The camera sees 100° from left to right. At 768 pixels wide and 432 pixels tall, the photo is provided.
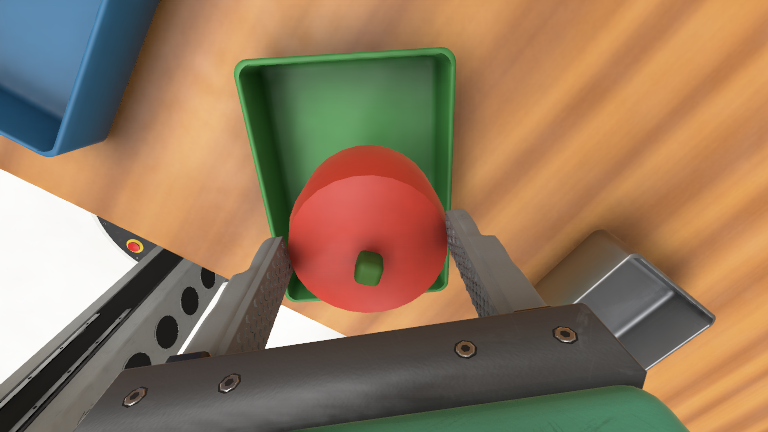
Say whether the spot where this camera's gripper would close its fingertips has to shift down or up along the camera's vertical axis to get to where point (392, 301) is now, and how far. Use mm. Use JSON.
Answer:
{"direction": "down", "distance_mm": 33}

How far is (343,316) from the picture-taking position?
1.163ft

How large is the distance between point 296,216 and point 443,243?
0.073m

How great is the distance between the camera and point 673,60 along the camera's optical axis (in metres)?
0.259

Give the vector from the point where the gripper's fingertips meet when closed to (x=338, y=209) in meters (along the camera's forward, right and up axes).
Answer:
(-0.016, -0.012, 0.015)

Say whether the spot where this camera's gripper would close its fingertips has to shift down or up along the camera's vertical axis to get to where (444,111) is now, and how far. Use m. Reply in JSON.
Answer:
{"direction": "up", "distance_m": 0.086}

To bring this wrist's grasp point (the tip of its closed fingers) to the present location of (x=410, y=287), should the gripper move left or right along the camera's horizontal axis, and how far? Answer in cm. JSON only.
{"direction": "right", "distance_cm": 2.2}

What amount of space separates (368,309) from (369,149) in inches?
3.46

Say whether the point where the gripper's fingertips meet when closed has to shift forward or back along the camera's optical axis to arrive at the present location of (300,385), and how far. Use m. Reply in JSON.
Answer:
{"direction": "back", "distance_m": 0.098}

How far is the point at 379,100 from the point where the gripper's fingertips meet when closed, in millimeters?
139

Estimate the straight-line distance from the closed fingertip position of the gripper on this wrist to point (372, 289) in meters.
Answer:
0.025

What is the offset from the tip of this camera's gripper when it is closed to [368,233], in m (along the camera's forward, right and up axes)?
(-0.013, 0.001, 0.004)

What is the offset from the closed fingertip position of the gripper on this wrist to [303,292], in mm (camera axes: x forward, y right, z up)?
(124, -63, -55)

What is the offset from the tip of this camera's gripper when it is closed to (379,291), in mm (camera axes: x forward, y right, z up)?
(1, 6, -26)

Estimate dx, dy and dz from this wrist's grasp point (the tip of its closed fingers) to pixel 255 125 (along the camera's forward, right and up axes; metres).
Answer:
(0.061, -0.080, 0.075)

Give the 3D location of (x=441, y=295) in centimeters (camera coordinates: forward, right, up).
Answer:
(34.9, 6.1, -8.5)

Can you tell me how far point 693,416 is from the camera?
0.465 metres

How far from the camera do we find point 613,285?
0.350m

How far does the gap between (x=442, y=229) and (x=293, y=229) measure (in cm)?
7.2

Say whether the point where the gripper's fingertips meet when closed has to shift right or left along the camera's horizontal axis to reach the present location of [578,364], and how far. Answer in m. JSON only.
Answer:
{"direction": "right", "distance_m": 0.045}
